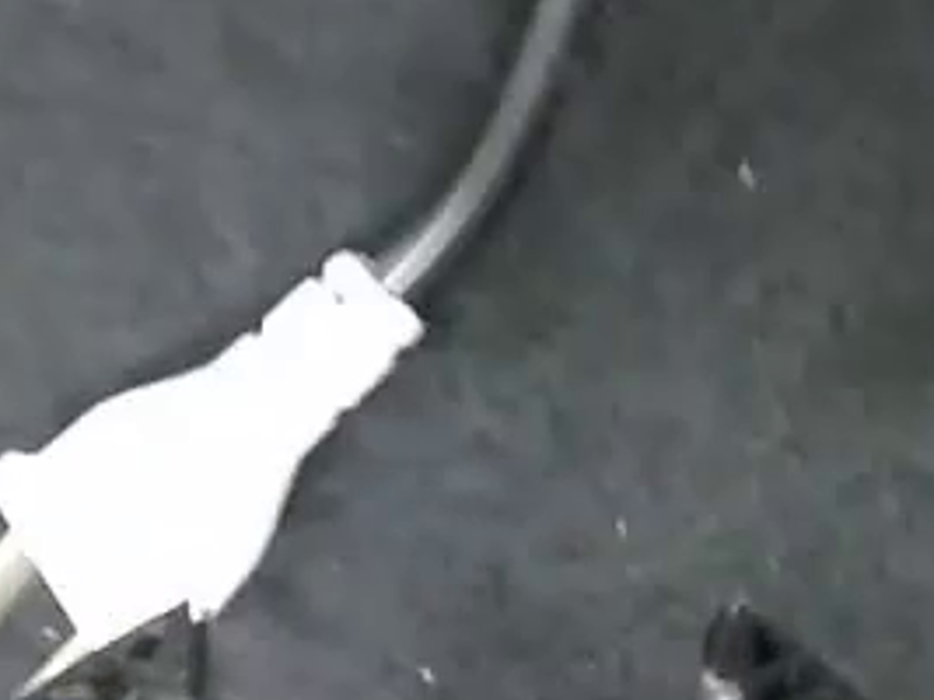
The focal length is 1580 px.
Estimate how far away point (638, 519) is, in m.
0.149
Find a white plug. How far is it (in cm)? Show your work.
Position in the image: (145, 509)
Edge pixels: (128, 392), (241, 581)
Size in the image = sqrt((241 - 128)^2 + (581 - 392)^2) = 220 px
Actual size: about 2.0 cm
Distance = focal length * actual size / size in the image = 1580 * 2.0 / 220 = 14.4 cm
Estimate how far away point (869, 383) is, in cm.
14.1
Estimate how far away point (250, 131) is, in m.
0.133
